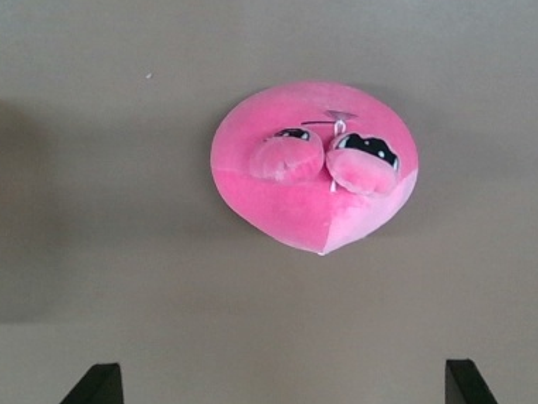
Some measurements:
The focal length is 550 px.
The breadth of the bright pink toy near (312,160) is about 168 millimeters.
